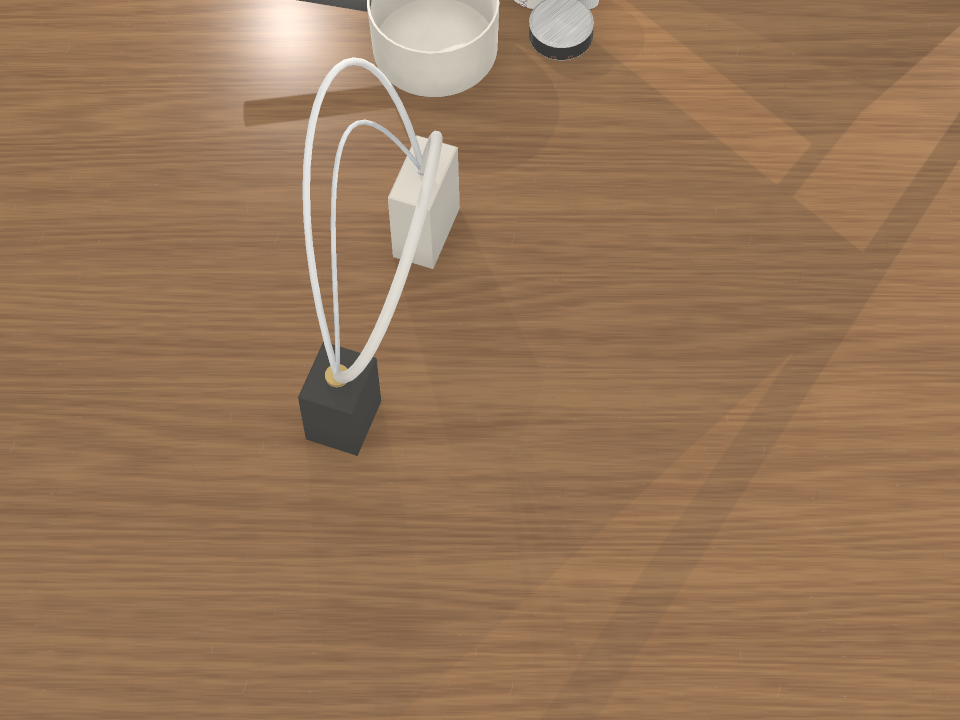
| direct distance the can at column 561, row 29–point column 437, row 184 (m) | 0.36 |
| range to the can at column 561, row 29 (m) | 2.63 |
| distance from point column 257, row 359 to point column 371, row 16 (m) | 0.48 |
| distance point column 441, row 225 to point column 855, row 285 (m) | 0.51 |
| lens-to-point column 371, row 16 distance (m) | 2.57 |
